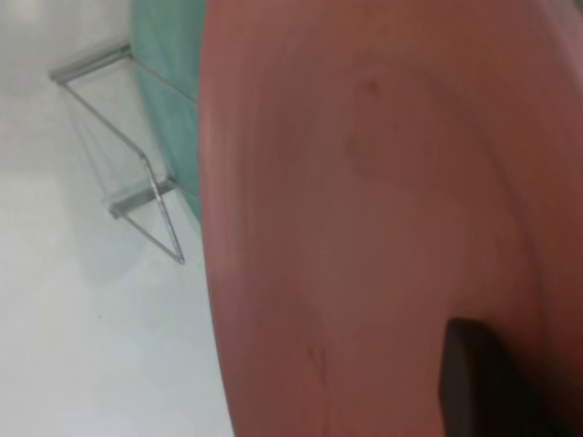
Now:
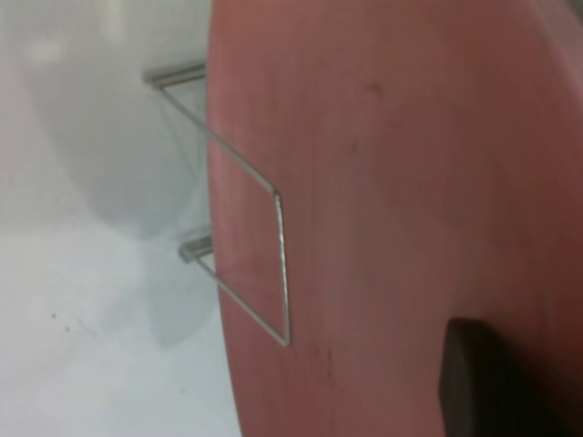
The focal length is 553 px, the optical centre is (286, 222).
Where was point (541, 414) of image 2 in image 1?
on the gripper
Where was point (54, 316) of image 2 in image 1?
out of view
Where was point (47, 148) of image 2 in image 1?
out of view
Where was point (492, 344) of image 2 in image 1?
on the gripper
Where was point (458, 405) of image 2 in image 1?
on the gripper
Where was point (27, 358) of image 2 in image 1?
out of view
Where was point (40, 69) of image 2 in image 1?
out of view
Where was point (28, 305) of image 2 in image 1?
out of view
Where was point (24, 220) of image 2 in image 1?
out of view
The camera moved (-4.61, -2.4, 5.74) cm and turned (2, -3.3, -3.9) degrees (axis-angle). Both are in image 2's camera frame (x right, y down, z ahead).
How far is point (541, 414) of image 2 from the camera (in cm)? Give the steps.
In image 1: it moves with the camera, so can't triangulate
Depth by eye ≈ 8.9 cm
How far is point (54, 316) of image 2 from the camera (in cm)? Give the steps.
In image 1: out of view, so can't triangulate
Depth by eye ≈ 25.5 cm
